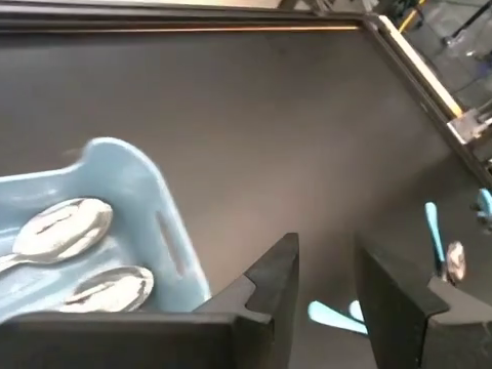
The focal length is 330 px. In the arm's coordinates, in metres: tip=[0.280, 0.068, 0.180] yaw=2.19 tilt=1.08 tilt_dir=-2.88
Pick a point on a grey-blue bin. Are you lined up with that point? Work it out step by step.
Grey-blue bin: pixel (173, 241)
Where the gripper would land, going straight down: (168, 342)
Error right in the image ≈ -0.026 m
Error up in the image ≈ 0.044 m
Image right, in the arm's axes = (cos(yaw), sin(yaw)) = (cos(2.19), sin(2.19)) = (-0.580, 0.814)
Image up, in the arm's axes = (-sin(yaw), cos(yaw)) = (-0.814, -0.580)
Move = error right · image right + error up · image up = -0.026 · (-0.580, 0.814) + 0.044 · (-0.814, -0.580) = (-0.021, -0.047) m
New position = tip + move = (0.280, 0.068) + (-0.021, -0.047) = (0.259, 0.021) m
Distance to move = √((-0.021)² + (-0.047)²) = 0.051 m
Lined up (within 0.02 m)? 0.051 ≥ 0.02, so no
